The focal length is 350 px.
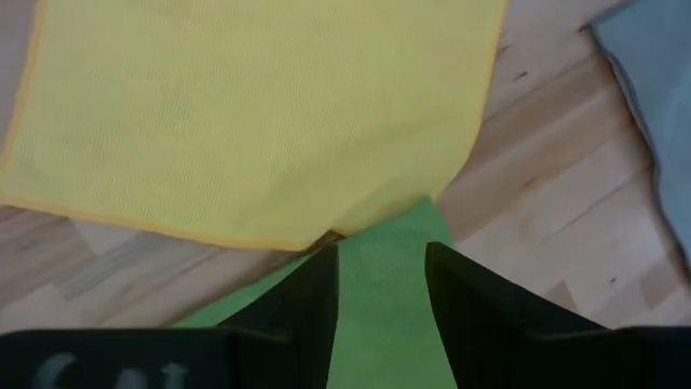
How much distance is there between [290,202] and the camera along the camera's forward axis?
249 mm

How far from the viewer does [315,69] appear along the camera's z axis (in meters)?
0.25

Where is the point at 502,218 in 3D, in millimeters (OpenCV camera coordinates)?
(130, 17, 295)

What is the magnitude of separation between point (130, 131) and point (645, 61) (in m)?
0.43

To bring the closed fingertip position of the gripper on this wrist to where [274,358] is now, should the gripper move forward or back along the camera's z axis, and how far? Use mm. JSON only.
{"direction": "back", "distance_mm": 63}

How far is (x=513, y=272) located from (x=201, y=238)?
0.25 m

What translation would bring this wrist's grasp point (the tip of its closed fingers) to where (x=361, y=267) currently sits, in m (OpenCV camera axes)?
(-0.001, 0.032, 0.152)

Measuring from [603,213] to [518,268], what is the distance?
0.10 m

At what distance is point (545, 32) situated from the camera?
29.4 cm

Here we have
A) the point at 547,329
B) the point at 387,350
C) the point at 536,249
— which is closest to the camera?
the point at 547,329

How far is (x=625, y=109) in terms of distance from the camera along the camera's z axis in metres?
0.32

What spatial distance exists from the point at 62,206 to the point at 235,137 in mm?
113

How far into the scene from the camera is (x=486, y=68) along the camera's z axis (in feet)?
0.92

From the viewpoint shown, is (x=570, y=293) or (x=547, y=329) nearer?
(x=547, y=329)

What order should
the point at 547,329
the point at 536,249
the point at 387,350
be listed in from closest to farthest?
the point at 547,329 → the point at 387,350 → the point at 536,249

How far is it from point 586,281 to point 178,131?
368 mm

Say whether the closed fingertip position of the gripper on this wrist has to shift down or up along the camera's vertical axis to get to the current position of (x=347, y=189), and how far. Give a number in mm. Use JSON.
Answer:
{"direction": "up", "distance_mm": 26}

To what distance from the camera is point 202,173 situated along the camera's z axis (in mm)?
233

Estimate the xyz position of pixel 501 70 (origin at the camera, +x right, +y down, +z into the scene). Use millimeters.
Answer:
(126, -105, 286)

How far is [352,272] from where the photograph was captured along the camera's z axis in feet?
0.85

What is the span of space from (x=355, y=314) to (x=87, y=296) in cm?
17.9

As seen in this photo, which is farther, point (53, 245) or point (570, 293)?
point (570, 293)

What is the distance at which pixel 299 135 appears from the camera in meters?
0.25

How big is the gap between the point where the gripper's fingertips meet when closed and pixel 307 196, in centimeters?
14.9

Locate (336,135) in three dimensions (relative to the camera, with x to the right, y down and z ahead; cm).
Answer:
(-0.9, -4.6, 25.4)

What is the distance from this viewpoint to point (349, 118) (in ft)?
0.84

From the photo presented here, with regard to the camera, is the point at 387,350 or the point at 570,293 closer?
the point at 387,350
